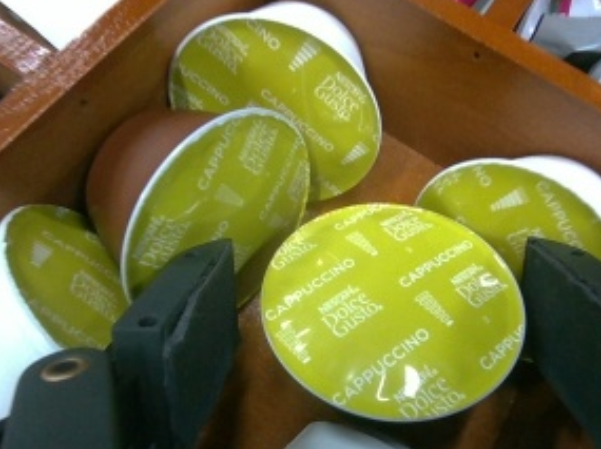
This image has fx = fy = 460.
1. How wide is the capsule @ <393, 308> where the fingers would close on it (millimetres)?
About 47 millimetres.
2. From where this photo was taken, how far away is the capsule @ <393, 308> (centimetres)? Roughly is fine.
About 8 centimetres.
